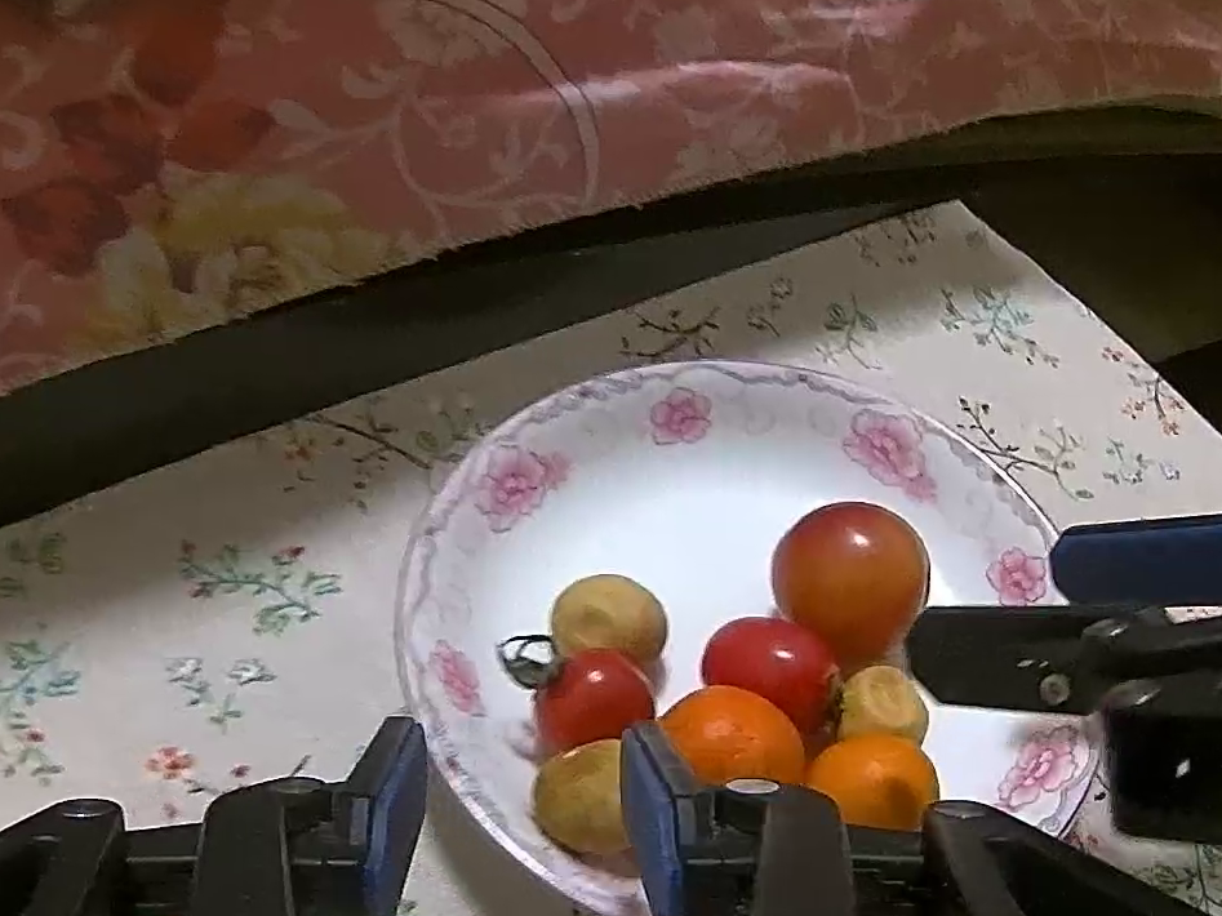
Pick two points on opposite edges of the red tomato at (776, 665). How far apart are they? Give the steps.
True span: about 3.2 cm
Opposite edges: (713, 635), (833, 693)
Span in pixels = sqrt((833 - 713)^2 + (693 - 635)^2) = 133 px
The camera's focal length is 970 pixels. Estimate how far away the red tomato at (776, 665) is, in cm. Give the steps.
Depth = focal length * true span / span in pixels = 970 * 3.2 / 133 = 23.3 cm
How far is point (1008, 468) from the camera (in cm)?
30.8
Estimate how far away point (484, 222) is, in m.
0.284
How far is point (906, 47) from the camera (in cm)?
30.7
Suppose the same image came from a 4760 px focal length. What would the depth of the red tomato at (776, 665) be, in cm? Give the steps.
Depth = focal length * true span / span in pixels = 4760 * 3.2 / 133 = 114.5 cm
